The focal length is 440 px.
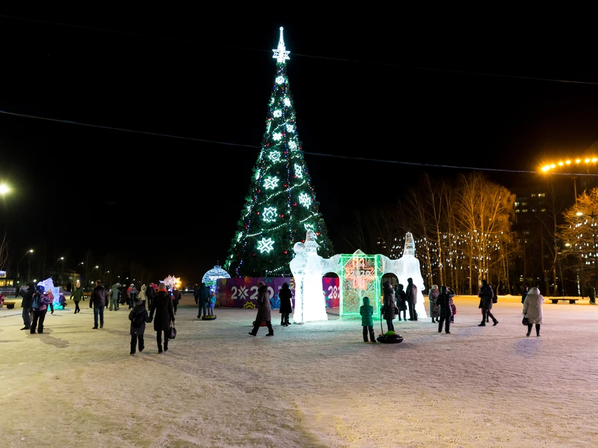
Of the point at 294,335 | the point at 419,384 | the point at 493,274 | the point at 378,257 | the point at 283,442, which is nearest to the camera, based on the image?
the point at 283,442

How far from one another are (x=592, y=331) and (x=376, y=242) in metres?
35.6

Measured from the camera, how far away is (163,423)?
205 inches

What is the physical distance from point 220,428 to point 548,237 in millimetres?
52031

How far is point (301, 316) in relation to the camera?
18.1 m

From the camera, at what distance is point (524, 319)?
13376mm

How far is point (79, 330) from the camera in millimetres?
15843

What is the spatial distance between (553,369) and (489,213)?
33843 mm

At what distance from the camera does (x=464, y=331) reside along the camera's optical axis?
1464 centimetres

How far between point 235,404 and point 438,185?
4004 centimetres

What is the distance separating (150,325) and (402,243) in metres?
37.1

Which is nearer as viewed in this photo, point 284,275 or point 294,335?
point 294,335

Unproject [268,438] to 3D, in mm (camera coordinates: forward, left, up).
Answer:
(4720, 319, -2288)

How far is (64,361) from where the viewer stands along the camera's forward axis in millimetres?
9326

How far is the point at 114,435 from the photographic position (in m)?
4.82

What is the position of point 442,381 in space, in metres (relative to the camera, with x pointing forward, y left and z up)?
(7.35, -2.39, -2.63)

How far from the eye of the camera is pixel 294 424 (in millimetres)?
5185

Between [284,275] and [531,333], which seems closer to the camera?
[531,333]

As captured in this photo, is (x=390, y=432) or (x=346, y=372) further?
(x=346, y=372)

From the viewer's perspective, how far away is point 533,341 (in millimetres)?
12177

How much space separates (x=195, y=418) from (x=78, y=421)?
1389 mm

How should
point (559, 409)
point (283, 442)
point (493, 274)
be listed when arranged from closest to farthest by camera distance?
point (283, 442)
point (559, 409)
point (493, 274)

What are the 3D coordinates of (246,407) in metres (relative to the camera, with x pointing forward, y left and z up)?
(5.91, 0.70, -2.44)
